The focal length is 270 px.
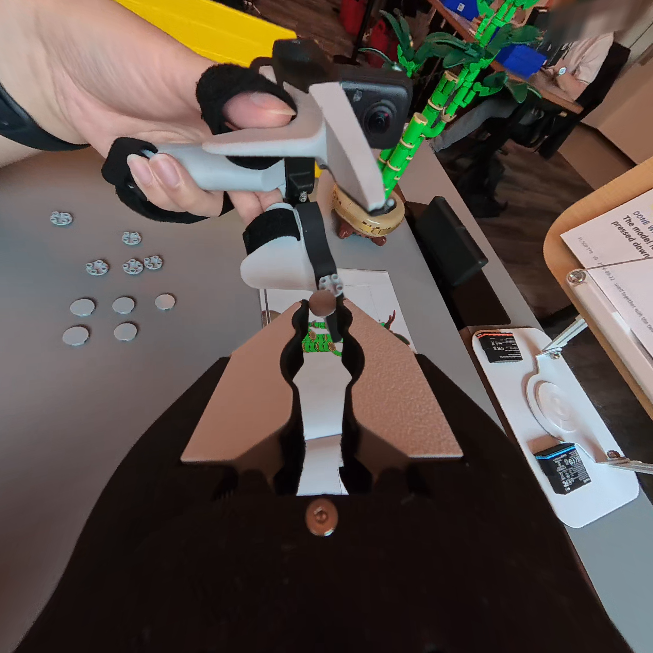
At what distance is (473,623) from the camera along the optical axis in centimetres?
3.9

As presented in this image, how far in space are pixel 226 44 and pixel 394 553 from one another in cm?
61.3

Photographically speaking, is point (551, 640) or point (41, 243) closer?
point (551, 640)

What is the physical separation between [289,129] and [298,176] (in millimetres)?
73

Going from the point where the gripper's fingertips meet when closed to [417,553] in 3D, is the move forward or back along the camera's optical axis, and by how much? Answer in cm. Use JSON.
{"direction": "back", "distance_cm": 10.8}

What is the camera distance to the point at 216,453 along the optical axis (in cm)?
6.5

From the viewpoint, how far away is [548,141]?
7.237 feet

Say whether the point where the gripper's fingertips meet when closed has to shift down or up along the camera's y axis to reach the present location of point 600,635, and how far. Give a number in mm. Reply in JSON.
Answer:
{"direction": "down", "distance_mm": 59}

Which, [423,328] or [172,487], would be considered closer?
[172,487]

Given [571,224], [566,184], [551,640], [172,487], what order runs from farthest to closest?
[566,184] > [571,224] > [172,487] > [551,640]

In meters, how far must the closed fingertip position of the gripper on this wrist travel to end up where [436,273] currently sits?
0.326

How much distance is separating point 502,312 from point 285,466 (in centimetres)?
38.8

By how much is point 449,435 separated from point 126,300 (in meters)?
0.278

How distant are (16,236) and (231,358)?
0.296 meters

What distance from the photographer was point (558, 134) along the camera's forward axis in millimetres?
2135

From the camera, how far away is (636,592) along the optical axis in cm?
26.8

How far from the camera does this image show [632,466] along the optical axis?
286mm

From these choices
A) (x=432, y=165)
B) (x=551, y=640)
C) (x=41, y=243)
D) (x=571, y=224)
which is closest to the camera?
(x=551, y=640)

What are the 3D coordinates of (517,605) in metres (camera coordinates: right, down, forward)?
(0.028, 0.041, 0.040)

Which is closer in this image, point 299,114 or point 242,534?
point 242,534

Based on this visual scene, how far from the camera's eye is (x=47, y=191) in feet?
0.891

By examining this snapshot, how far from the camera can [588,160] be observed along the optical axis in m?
4.081

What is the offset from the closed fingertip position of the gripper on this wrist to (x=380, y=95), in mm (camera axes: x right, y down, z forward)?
(38, -142, 31)

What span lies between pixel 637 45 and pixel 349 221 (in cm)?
779.9

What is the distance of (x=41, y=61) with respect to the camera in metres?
0.126

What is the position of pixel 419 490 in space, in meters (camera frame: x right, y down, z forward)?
(0.021, 0.036, 0.061)

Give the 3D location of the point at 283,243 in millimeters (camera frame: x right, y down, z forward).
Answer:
(-28, -54, 178)
